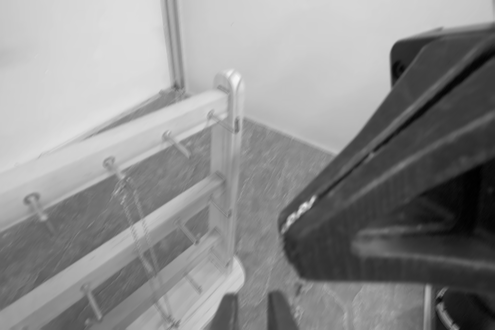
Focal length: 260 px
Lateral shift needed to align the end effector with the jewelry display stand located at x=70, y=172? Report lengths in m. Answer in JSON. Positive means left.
{"left_m": 0.103}
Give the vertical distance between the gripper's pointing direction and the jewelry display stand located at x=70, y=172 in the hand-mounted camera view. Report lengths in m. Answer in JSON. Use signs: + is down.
{"down_m": -0.016}
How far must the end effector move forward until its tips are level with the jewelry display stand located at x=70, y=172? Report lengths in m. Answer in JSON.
{"result_m": 0.066}
